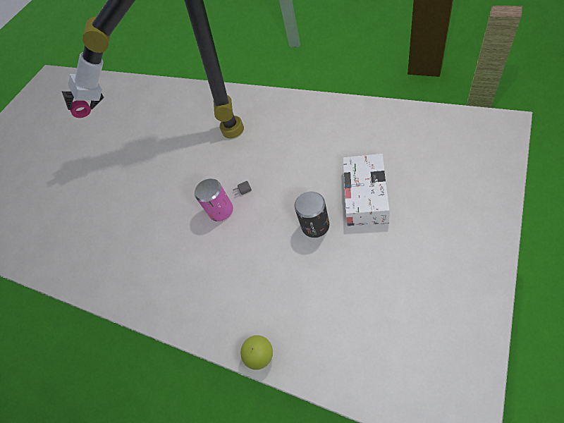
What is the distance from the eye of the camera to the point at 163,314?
0.950 m

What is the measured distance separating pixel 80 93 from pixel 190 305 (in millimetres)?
630

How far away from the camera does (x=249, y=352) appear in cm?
79.4

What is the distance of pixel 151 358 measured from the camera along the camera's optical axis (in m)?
1.889

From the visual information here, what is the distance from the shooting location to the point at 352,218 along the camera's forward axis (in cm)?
94.1

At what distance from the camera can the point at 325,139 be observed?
1142mm

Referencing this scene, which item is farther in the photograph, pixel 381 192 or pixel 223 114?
pixel 223 114

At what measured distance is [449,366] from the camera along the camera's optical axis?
2.493 feet

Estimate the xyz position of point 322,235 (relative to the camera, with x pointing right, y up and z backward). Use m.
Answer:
(0.103, -0.060, -0.967)

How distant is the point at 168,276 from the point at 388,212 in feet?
1.930

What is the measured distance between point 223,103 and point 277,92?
249 millimetres

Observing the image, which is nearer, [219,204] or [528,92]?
[219,204]

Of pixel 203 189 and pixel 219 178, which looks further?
pixel 219 178

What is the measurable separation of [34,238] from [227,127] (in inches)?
27.09

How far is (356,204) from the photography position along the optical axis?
928 millimetres

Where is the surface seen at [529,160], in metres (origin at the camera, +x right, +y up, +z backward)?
(1.317, 0.272, -2.026)

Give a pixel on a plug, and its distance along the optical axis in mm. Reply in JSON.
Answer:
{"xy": [243, 188], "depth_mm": 1084}

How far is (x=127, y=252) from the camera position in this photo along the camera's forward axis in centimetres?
107.6

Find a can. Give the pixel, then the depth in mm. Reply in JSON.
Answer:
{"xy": [312, 214], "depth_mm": 883}
